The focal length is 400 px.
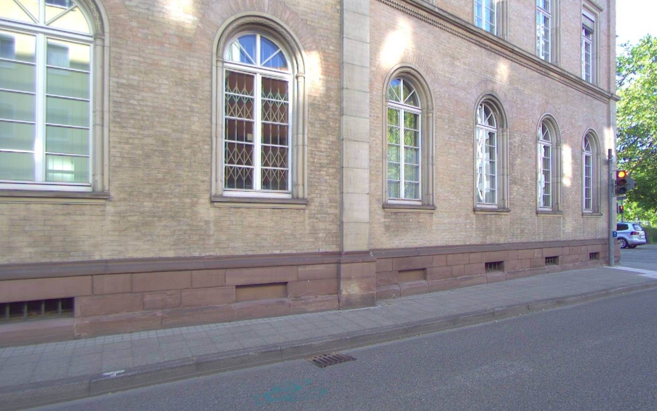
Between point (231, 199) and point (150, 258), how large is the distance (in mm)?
1380

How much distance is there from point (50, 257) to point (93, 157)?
1.32 m

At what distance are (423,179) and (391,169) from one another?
0.78 m

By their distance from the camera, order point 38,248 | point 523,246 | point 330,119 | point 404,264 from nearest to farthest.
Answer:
point 38,248 < point 330,119 < point 404,264 < point 523,246

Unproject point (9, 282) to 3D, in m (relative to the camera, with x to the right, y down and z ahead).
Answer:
(-3.81, 0.89, 4.90)

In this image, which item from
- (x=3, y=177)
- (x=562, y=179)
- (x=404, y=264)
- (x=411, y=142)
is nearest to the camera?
(x=3, y=177)

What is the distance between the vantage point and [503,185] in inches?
409

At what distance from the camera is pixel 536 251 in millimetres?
11169

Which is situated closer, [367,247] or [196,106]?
[196,106]

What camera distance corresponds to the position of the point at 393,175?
8.59 m

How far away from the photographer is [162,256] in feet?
18.8

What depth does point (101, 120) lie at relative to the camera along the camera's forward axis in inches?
214

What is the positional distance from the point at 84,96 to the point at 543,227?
11596 mm

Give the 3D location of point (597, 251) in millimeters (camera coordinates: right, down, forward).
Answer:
(9520, 1545, 13645)

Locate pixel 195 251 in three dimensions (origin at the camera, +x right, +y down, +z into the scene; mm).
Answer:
(-1952, 651, 5916)

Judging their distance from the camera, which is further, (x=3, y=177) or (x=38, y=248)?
(x=3, y=177)

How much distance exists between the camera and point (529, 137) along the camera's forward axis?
36.7 ft

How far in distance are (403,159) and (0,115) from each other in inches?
268

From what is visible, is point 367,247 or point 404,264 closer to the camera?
point 367,247

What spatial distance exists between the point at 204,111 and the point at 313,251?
2715 mm

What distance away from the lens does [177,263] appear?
577 cm

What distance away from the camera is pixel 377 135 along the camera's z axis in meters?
7.84

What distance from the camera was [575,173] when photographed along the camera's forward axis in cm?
1288
